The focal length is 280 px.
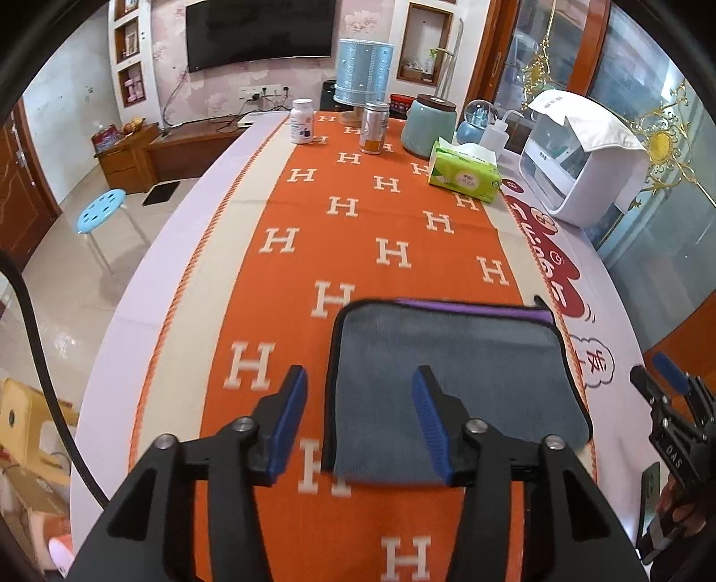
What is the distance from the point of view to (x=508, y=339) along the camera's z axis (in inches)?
11.25

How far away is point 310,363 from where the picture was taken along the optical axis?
26.2 centimetres

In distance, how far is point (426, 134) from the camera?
495 millimetres

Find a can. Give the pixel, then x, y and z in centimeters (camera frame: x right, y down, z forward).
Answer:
(374, 128), at (3.7, -35.8, 48.1)

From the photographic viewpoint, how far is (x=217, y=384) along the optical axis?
236 mm

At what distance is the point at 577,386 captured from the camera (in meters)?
0.266

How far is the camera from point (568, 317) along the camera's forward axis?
0.334 metres

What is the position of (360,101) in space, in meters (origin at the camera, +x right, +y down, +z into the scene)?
(0.010, -0.502, 0.552)

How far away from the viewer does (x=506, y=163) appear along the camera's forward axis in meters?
0.637

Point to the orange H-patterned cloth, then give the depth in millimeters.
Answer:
(358, 224), 385 millimeters

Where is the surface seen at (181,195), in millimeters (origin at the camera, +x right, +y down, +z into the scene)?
(-1273, -785, 1593)

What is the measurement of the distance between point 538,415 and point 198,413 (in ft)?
1.133

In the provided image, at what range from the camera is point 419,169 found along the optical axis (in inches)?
20.11

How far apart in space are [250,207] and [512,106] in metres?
1.439

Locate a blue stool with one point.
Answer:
[101,211]

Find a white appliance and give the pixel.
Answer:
[582, 170]

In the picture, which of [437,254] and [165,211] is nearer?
[437,254]

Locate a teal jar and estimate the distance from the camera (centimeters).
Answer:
(430,126), 47.8 centimeters

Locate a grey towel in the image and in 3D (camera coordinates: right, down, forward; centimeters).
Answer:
(452,367), at (9.6, 6.4, 25.9)

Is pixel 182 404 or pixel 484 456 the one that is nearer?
pixel 484 456

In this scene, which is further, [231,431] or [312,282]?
[312,282]

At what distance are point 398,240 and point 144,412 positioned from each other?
38.1cm

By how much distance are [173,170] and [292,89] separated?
111.5 centimetres
